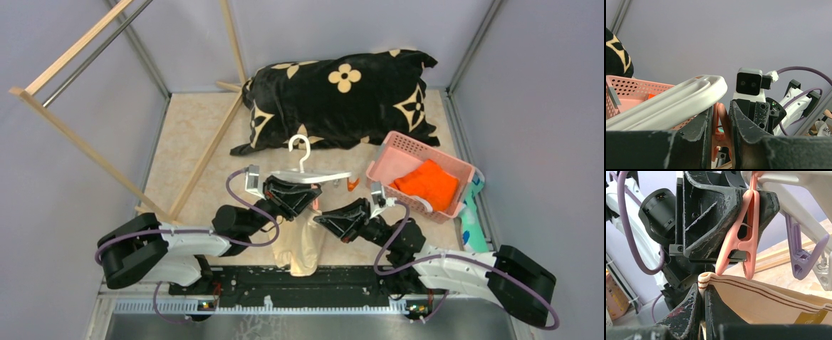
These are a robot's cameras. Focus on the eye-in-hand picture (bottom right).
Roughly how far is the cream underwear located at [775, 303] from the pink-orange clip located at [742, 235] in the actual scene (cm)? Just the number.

6.0

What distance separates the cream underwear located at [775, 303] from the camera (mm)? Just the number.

155

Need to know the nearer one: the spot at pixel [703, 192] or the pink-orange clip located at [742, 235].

pink-orange clip located at [742, 235]

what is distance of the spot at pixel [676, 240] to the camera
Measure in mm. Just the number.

193

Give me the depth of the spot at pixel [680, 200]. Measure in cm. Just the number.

20.6

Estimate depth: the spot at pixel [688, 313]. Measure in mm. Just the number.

89

